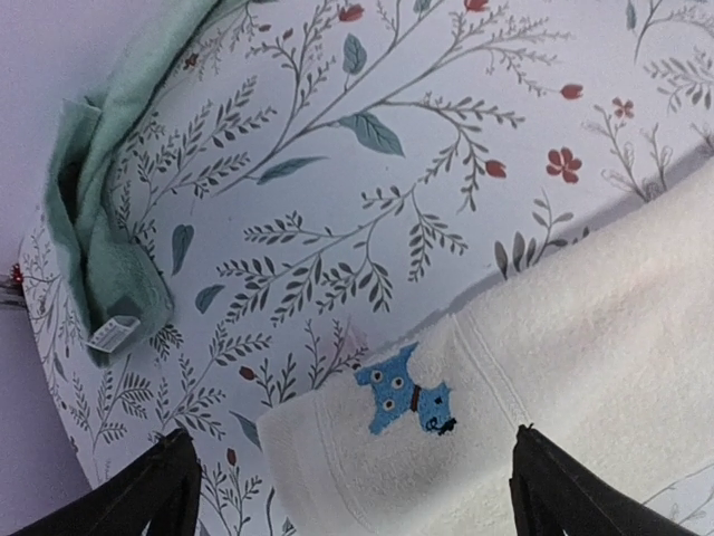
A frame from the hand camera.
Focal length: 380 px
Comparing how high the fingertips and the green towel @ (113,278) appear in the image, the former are lower.
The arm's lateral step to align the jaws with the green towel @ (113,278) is 0.155m left.
